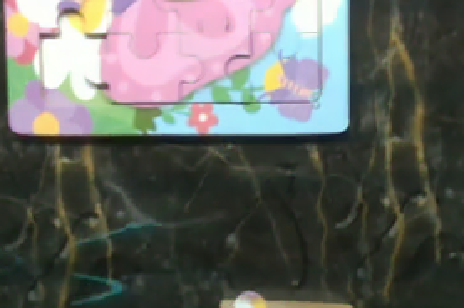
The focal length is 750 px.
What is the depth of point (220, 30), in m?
0.326
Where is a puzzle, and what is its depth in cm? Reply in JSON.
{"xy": [178, 27], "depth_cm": 32.6}
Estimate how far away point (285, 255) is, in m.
0.336
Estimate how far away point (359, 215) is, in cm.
33.6
